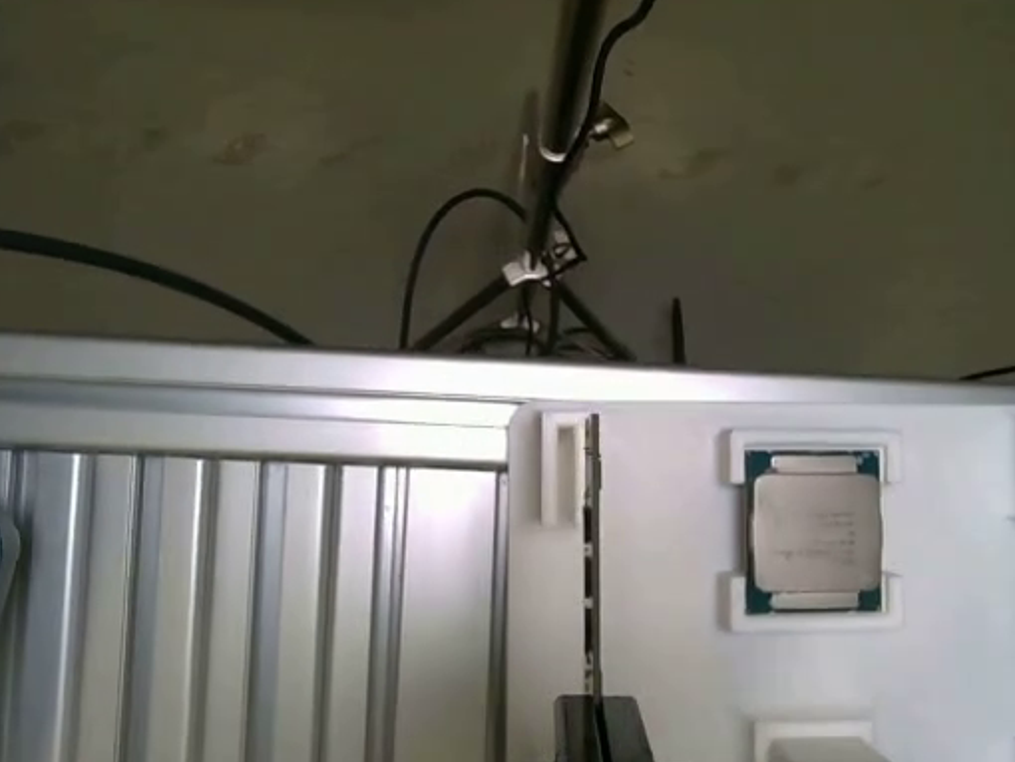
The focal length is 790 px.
1. How wide is the square metal-capped processor where the fingers would close on it?
About 1.7 inches across.
2. Tell me the distance from the camera to the square metal-capped processor.
Somewhere near 9.8 inches.
